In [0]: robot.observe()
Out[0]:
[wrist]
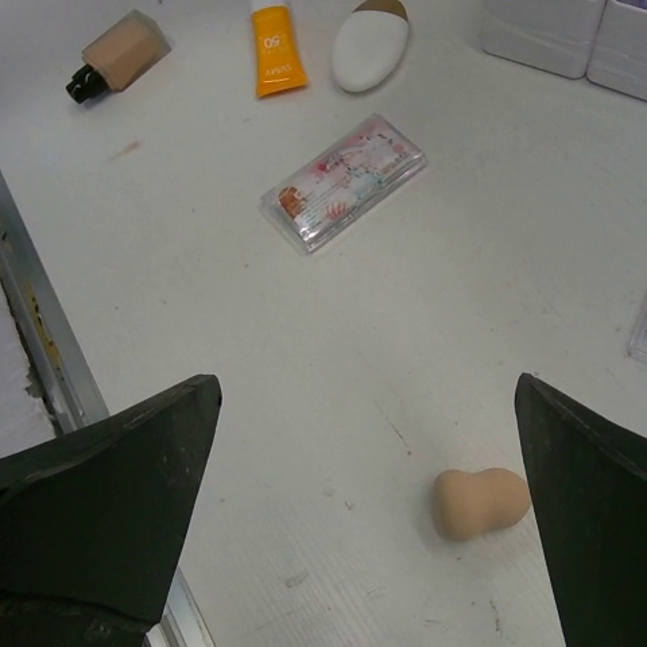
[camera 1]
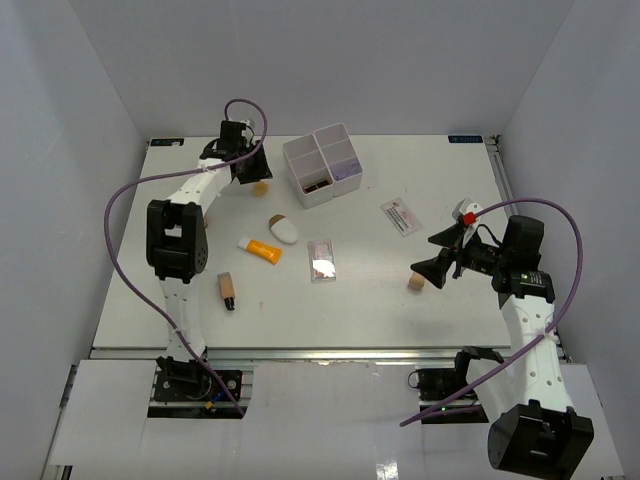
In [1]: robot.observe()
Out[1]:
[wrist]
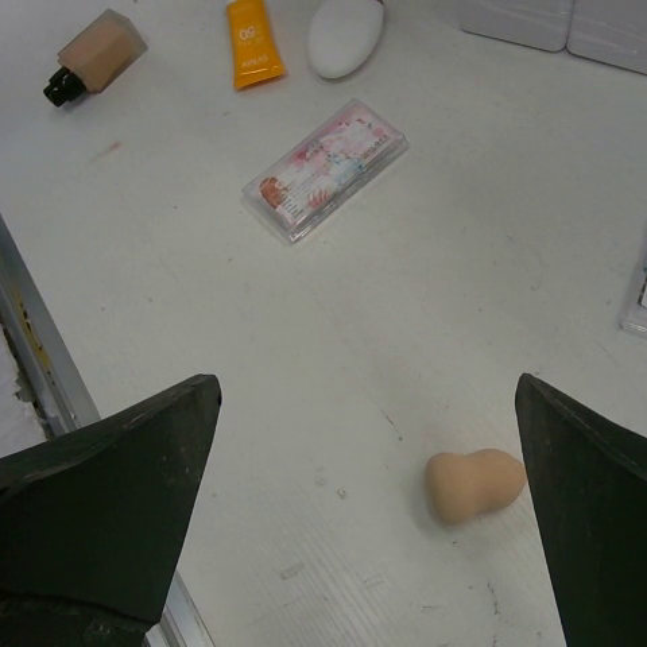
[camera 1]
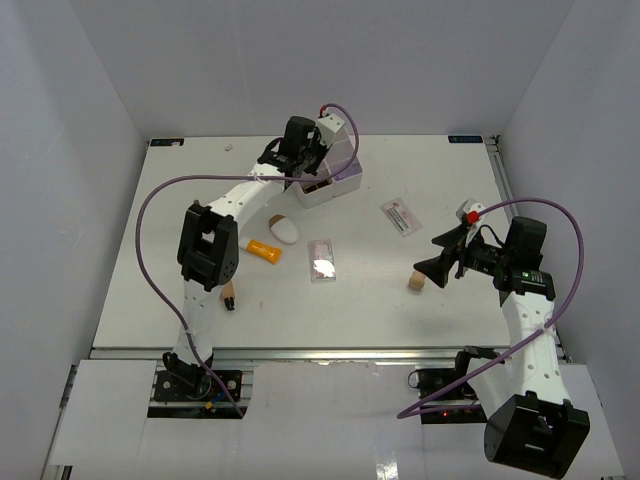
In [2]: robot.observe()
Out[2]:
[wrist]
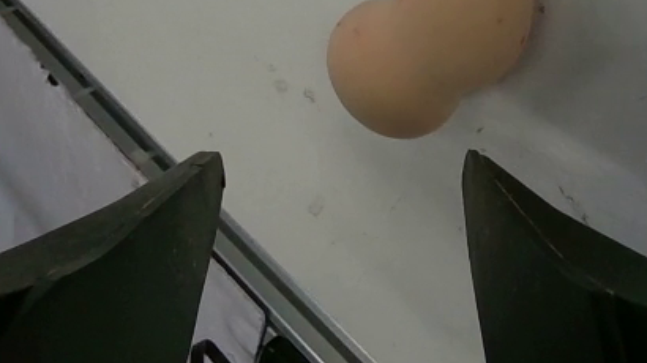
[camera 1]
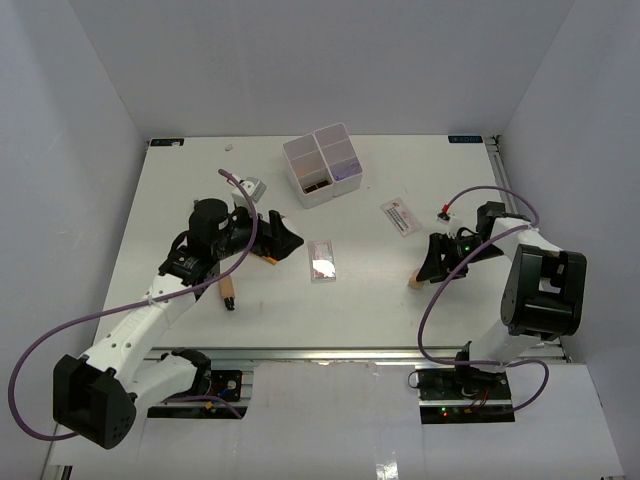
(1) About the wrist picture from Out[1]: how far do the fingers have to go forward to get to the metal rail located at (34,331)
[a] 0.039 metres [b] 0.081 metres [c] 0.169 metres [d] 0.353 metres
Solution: [c] 0.169 metres
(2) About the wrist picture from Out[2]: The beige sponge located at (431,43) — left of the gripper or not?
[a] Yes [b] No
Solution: [b] No
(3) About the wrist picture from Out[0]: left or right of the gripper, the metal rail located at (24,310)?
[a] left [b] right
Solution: [a] left
